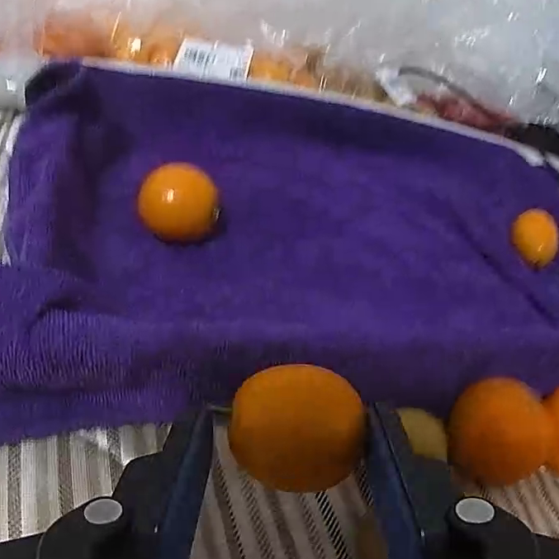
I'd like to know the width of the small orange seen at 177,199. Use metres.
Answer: 0.034 metres
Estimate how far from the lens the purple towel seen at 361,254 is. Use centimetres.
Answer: 25.1 centimetres
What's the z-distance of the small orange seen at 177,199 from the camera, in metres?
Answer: 0.204 metres
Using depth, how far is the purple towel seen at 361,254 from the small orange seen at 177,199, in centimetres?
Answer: 9.6 centimetres
